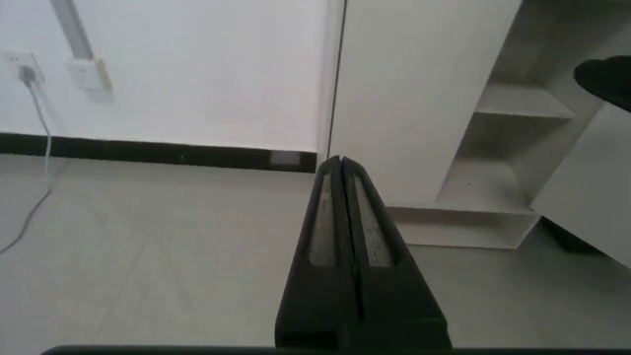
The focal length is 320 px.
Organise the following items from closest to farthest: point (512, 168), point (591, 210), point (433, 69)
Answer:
point (433, 69)
point (591, 210)
point (512, 168)

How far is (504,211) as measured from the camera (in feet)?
2.147

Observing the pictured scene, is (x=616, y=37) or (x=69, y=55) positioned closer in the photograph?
(x=616, y=37)

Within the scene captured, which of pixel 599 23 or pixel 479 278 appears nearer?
pixel 599 23

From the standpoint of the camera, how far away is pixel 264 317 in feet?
1.929

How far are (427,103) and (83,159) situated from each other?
2.807 feet

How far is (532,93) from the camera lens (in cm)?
63.4

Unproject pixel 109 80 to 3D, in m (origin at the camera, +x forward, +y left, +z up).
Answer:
(0.730, 0.469, 0.231)

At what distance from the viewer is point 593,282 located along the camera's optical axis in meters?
0.700

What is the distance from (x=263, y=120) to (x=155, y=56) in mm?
273

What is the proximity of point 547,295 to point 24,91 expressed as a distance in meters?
1.260

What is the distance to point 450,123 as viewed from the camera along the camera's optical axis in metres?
0.529

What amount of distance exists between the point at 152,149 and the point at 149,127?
59 mm

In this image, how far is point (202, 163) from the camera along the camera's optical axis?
857 mm

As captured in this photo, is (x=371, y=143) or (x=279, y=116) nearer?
(x=371, y=143)

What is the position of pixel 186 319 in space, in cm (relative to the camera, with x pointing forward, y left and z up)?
(57.5, 22.9, -25.1)

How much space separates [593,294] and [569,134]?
1.219ft

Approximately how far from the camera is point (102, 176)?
806 mm

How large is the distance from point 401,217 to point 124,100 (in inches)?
28.26

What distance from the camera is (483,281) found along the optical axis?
0.684 meters

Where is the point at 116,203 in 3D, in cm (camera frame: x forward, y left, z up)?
(75.0, 46.4, -5.3)

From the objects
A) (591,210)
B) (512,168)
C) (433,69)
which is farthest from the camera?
(512,168)

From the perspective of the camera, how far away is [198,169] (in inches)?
33.11
